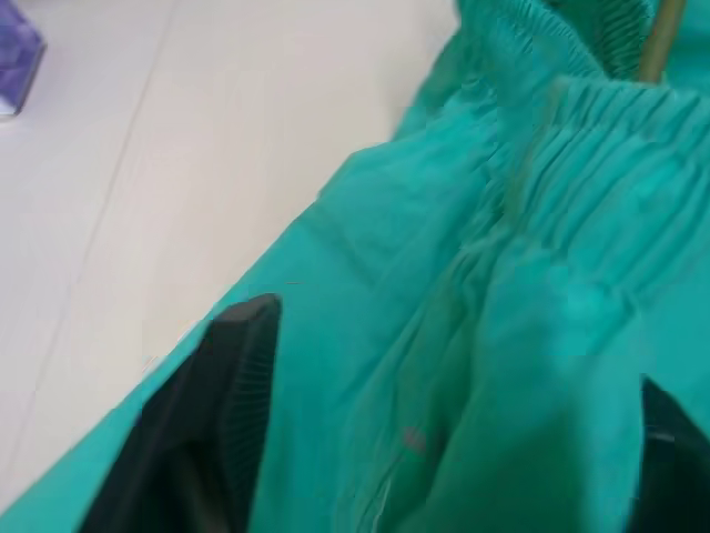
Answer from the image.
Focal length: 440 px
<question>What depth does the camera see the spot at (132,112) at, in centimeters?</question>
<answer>Around 35.5 centimeters.</answer>
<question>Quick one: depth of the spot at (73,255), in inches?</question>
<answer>Roughly 11.1 inches.</answer>
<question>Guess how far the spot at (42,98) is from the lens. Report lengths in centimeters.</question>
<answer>Looks like 39.4 centimeters.</answer>
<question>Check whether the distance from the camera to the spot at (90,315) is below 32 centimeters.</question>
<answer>Yes</answer>
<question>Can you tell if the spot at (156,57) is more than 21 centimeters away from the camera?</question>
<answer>Yes</answer>
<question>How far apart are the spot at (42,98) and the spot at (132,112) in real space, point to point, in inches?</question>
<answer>Close to 4.5 inches.</answer>
